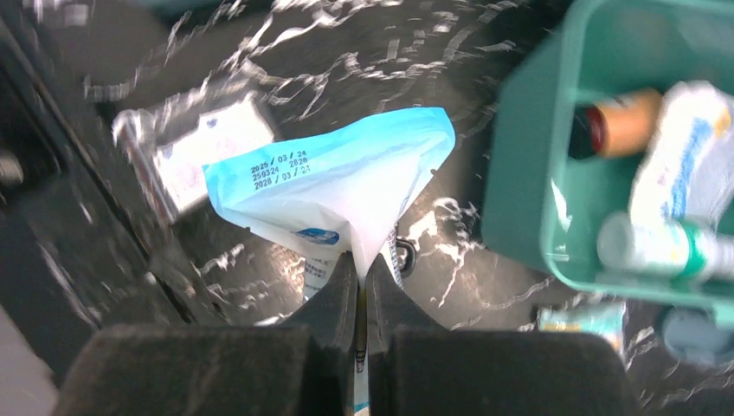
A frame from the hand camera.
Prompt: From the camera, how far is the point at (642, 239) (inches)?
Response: The point at (642, 239) sits about 10.7 inches away.

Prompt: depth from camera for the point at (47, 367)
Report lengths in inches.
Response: The camera is 12.2 inches from the point at (47, 367).

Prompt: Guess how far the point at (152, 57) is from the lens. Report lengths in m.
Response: Somewhere near 0.310 metres.

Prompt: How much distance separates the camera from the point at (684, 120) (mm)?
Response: The point at (684, 120) sits about 257 millimetres away.

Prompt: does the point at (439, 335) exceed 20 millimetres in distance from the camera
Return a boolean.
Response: true

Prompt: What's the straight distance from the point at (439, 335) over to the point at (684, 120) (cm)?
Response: That's roughly 31.7 centimetres.

